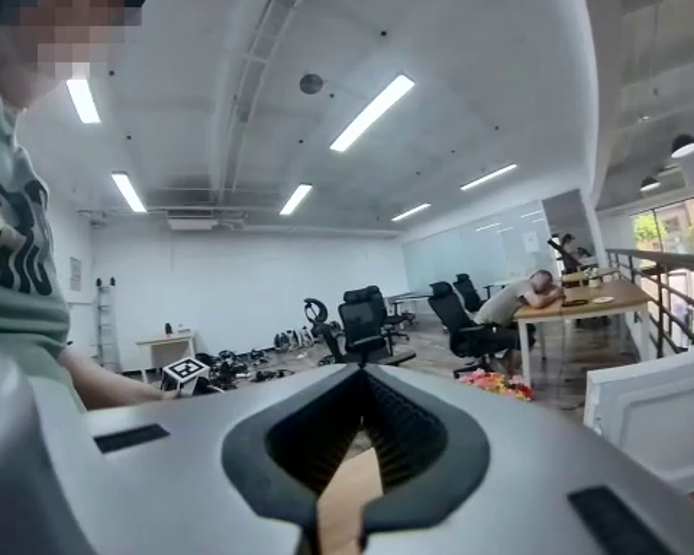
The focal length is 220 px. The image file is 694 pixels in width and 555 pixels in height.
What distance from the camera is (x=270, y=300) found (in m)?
4.930

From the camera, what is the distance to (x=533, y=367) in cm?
175.4

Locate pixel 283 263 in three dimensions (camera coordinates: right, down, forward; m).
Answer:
(-1.537, -0.339, 5.199)

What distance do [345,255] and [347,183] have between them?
196.2cm

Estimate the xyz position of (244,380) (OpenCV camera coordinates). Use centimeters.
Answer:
(-165.5, 165.1, 323.0)

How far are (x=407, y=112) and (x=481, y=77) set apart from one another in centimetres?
120.4

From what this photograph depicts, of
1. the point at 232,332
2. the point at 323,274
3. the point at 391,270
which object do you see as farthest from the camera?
the point at 391,270

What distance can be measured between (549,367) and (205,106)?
4.913m

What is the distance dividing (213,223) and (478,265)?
6.074m

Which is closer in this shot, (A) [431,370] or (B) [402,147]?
(A) [431,370]

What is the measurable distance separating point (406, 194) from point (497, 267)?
10.637 feet

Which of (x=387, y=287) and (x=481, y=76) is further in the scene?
(x=387, y=287)

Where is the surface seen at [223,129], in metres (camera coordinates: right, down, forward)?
(-1.619, -1.858, 2.290)

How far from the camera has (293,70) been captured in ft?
6.067

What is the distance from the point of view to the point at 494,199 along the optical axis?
4336 mm

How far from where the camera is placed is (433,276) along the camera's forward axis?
19.227ft

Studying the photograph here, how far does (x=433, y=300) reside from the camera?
228.1 centimetres

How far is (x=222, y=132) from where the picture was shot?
2.331 meters

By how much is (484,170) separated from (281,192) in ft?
15.939

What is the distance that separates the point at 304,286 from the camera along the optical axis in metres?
5.355

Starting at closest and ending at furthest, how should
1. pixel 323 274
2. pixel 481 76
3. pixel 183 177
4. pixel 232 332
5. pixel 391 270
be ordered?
1. pixel 481 76
2. pixel 183 177
3. pixel 232 332
4. pixel 323 274
5. pixel 391 270

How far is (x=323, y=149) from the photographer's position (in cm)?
351.6

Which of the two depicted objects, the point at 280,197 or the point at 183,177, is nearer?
the point at 183,177
